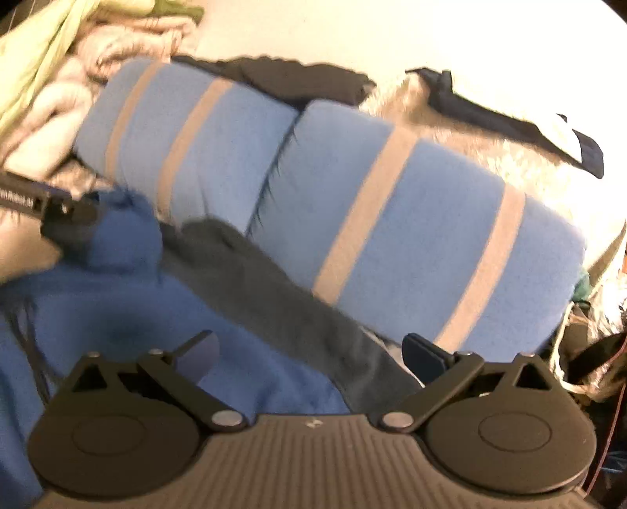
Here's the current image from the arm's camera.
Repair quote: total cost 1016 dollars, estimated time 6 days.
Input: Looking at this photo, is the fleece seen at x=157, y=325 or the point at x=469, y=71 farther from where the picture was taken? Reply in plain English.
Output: The point at x=469, y=71 is the more distant one.
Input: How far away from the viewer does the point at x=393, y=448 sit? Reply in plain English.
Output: Close to 47 mm.
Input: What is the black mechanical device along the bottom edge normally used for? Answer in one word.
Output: Gripping
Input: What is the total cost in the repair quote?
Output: The total cost in the repair quote is 1016 dollars.
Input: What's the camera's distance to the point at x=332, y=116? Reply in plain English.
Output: Around 476 mm.
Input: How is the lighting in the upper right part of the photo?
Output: Very bright and washed out
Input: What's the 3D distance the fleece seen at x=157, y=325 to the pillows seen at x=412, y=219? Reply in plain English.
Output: I'd say 391 mm.
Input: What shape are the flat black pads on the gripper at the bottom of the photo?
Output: Rounded, roughly circular
